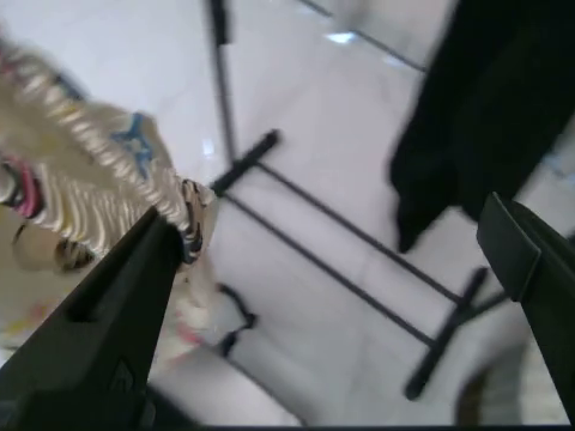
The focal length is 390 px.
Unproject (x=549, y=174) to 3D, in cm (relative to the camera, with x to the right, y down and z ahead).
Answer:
(87.1, -13.8, 123.1)

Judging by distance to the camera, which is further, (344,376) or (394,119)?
(394,119)

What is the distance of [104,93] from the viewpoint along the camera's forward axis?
127.7 cm

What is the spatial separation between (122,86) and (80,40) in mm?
289

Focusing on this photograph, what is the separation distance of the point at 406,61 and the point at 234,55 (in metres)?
0.635

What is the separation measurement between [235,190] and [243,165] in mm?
81

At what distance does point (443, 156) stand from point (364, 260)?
22.46 inches

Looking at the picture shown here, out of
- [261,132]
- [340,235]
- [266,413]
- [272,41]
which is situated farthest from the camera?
[272,41]

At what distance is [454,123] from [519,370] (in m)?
0.445

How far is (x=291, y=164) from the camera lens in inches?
46.94

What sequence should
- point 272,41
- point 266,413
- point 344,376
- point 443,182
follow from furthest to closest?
point 272,41 → point 344,376 → point 266,413 → point 443,182

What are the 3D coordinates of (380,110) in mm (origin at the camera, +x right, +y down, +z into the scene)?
(321, -360, 1316)

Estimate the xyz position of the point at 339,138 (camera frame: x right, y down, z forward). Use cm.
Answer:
(17.1, -25.0, 125.3)

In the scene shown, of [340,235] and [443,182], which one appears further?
[340,235]

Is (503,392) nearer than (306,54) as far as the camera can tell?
Yes

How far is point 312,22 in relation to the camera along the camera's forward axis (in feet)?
4.966

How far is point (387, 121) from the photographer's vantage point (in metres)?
1.296

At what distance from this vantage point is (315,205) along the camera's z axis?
1.120 meters

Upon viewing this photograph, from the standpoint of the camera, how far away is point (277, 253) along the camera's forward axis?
1.045m

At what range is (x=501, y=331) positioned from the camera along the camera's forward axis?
38.48 inches

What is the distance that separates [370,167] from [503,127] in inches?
31.56

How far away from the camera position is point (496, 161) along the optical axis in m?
0.441

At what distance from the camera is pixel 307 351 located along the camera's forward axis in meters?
0.925
